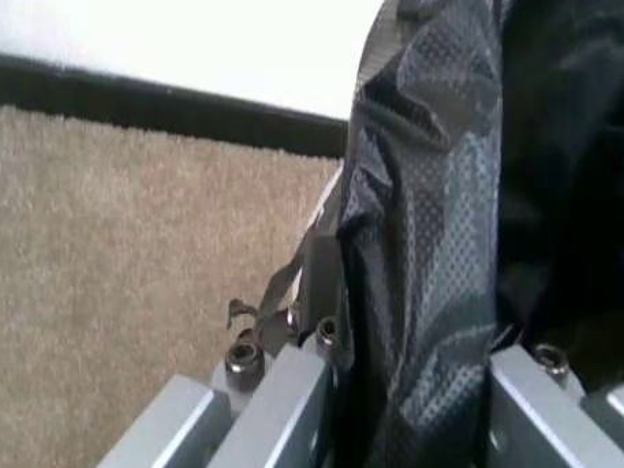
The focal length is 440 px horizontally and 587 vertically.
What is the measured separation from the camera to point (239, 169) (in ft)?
1.841

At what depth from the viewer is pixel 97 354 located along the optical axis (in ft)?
1.320

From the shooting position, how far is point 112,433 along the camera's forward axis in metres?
0.378

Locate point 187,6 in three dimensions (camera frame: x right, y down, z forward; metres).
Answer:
(-0.125, -0.172, 0.443)

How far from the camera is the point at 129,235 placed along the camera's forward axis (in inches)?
18.25

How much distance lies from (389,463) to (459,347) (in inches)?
0.81

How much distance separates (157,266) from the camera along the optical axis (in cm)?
46.1

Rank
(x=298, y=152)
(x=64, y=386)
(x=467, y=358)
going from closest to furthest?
(x=467, y=358)
(x=64, y=386)
(x=298, y=152)

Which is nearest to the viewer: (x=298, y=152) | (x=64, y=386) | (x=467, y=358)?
(x=467, y=358)

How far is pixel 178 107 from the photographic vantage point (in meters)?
0.517

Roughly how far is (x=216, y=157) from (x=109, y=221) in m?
0.143

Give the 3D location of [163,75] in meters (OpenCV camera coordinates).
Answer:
(-0.165, -0.132, 0.491)

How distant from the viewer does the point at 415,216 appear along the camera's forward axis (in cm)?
7.9

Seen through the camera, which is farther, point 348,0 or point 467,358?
point 348,0

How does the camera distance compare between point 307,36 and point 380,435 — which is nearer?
point 380,435

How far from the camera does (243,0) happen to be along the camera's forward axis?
1.485 ft

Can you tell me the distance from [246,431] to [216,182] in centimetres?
48.6

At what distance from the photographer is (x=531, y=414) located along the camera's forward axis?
0.072m

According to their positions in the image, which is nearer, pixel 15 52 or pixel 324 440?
pixel 324 440

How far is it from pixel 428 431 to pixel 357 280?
0.025 m

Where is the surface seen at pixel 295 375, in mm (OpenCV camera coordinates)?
(-3, 20, 82)

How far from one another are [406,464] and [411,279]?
0.026 metres

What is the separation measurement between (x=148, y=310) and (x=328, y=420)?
0.387 metres
